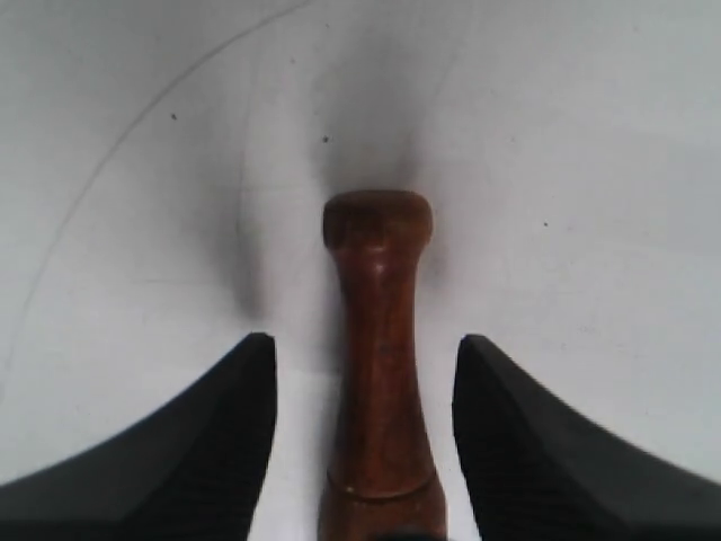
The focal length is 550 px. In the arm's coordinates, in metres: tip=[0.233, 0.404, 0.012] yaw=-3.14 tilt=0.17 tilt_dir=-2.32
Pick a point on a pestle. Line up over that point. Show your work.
Pestle: pixel (381, 371)
Spot straight below the gripper: (366, 404)
Offset right in the image ≈ 0.002 m
Offset up in the image ≈ 0.009 m
Image right, in the arm's axes = (cos(yaw), sin(yaw)) = (cos(-3.14), sin(-3.14)) = (-1.000, -0.002)
Image up, in the arm's axes = (-sin(yaw), cos(yaw)) = (0.002, -1.000)
Move = offset right × image right + offset up × image up = 0.002 × (-1.000, -0.002) + 0.009 × (0.002, -1.000) = (-0.002, -0.009) m
New position = tip + move = (0.233, 0.404) + (-0.002, -0.009) = (0.231, 0.395) m
Length of the move = √((-0.002)² + (-0.009)²) = 0.009 m
Lined up before moving (within 0.02 m)? 0.009 < 0.02, so yes
